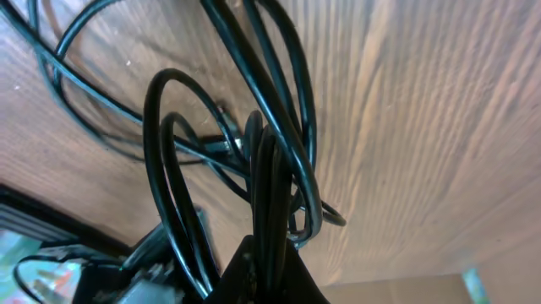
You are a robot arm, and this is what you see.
Prompt: If you measured from the camera, would point (339, 74) or point (398, 182) be closer? Reply in plain English.
Response: Going with point (339, 74).

Prompt: Given point (330, 19) and point (110, 274), return the one closer to the camera. Reply in plain English.
Response: Point (330, 19) sits closer.

Prompt: For point (515, 17) and point (139, 111), whose distance to the camera is larger? Reply in plain English.
Response: My answer is point (139, 111).

Prompt: How far is point (398, 182) to point (515, 17)? Reply in plain English.
Response: Around 0.198 m.

Prompt: How far does point (330, 19) sit from point (139, 111)? Reply in plain English.
Response: Roughly 0.151 m.

Prompt: How far into the scene is point (498, 145), counting from the camera? Reply in plain English.
Response: Around 0.268 m.

